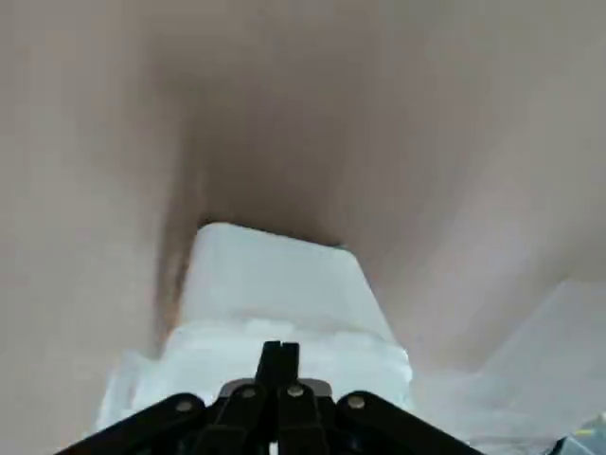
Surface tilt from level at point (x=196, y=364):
28°
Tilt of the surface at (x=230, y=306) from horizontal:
82°
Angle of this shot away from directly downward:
37°
